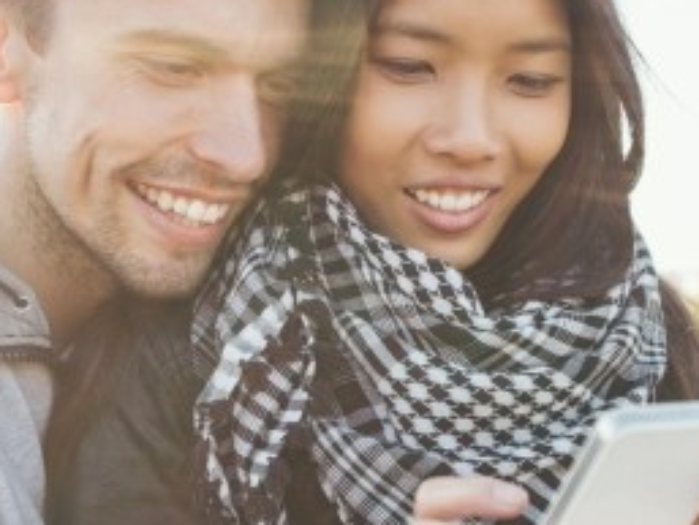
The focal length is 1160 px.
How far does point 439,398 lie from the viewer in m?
2.05

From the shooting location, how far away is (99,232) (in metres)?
2.19

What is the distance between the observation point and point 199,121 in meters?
2.18

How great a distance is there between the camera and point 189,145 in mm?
2177

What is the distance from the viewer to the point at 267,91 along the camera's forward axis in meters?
2.28

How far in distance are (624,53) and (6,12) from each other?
4.17 ft

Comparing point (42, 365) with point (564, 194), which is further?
point (564, 194)

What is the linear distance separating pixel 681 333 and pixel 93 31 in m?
1.45

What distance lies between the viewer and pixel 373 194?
2.28 m

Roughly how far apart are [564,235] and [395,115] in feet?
1.93

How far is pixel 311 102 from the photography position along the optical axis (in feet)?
7.47

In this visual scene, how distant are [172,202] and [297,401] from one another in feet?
1.54

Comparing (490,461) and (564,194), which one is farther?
(564,194)

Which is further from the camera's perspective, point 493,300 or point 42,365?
point 493,300

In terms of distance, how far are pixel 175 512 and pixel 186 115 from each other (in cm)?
72

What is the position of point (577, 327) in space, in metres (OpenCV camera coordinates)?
(0.44, 0.13, 2.22)

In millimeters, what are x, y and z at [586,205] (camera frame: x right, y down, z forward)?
(530, -128, 2576)

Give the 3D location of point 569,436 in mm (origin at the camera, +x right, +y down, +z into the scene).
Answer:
(399, 315, 2099)

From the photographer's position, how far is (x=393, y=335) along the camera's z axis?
211 centimetres

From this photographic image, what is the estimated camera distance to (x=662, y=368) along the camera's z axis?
2.31 m

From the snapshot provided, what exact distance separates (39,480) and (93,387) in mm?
256
